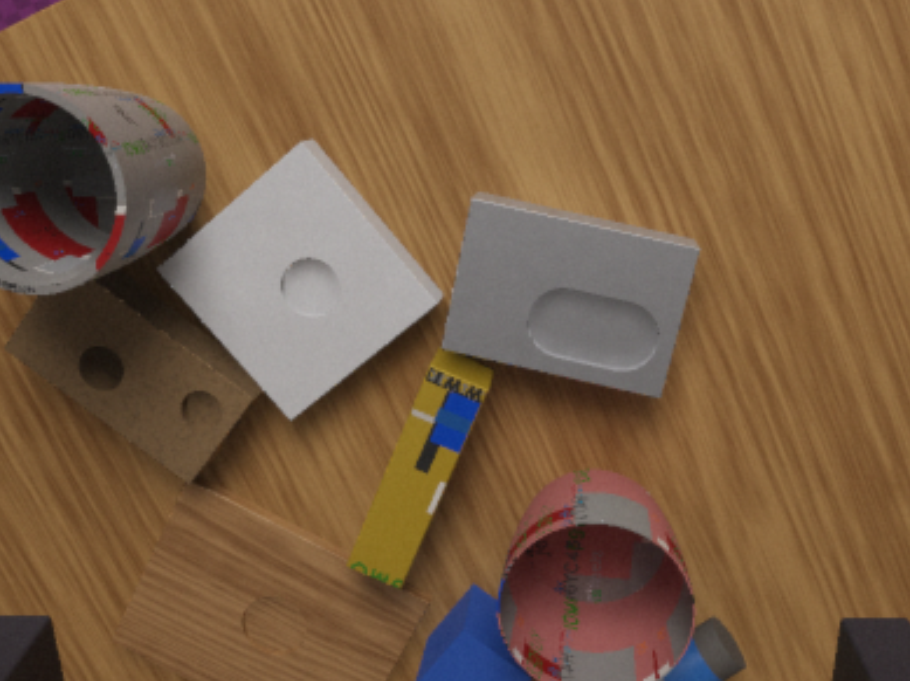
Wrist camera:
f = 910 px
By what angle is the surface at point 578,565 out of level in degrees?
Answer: 0°
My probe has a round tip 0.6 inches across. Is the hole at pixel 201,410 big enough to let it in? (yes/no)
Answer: yes
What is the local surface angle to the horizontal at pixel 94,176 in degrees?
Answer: 0°
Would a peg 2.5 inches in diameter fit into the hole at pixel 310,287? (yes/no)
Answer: no
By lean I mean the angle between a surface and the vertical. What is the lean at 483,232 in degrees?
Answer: 90°
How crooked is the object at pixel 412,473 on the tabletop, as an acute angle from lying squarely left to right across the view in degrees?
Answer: 68°
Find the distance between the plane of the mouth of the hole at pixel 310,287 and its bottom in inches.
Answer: 0.2 inches
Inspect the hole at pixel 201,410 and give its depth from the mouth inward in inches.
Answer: 0.3 inches
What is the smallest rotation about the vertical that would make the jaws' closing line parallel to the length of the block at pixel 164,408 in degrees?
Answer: 38°
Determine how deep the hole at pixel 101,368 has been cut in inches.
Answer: 0.7 inches
